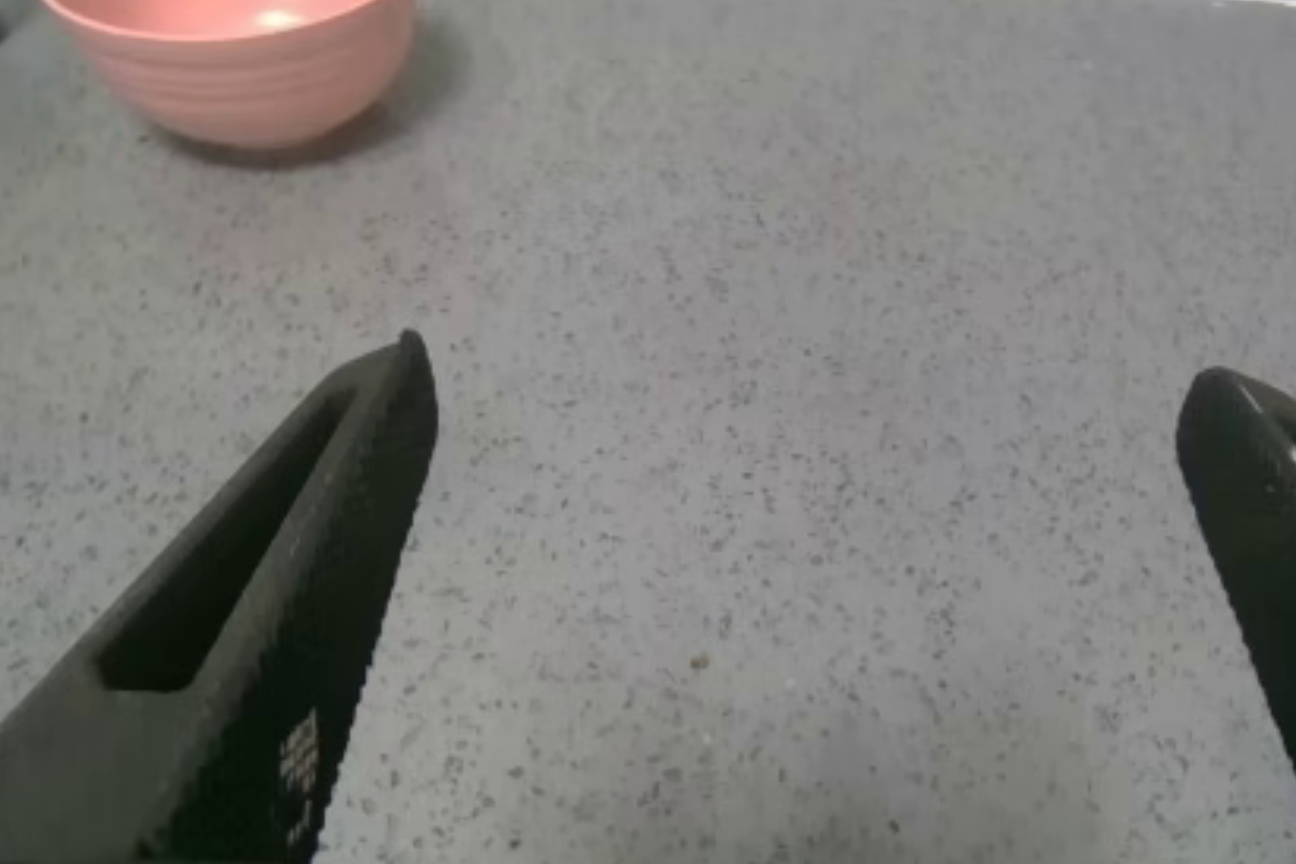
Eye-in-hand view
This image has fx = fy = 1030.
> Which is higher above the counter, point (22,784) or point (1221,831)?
point (22,784)
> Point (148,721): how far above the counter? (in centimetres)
18.7
